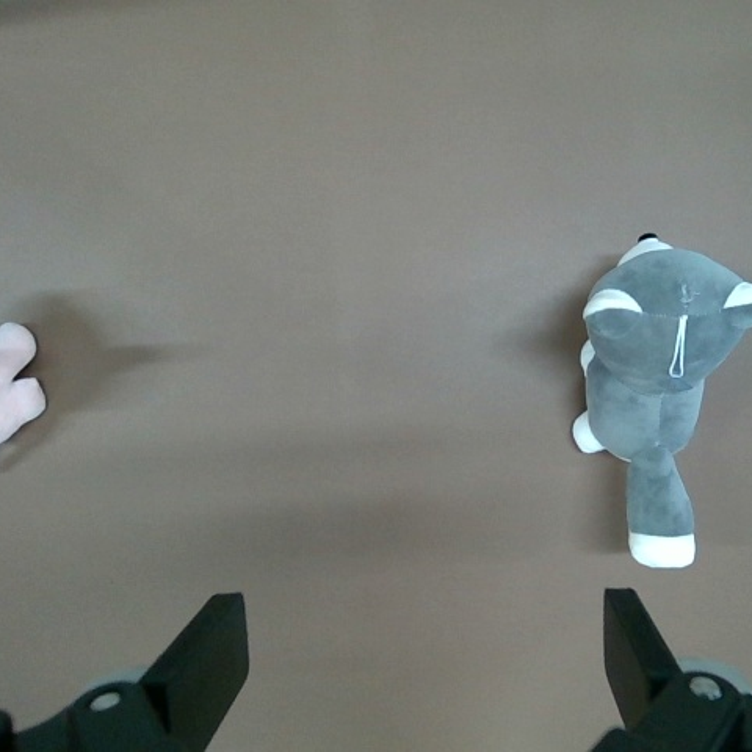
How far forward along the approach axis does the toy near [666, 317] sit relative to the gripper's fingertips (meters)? 0.276
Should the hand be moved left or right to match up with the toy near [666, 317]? right
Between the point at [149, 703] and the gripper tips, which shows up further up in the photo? the gripper tips
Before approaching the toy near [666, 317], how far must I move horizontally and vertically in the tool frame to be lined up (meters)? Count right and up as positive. 0.156, 0.072
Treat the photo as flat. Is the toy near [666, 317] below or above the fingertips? above
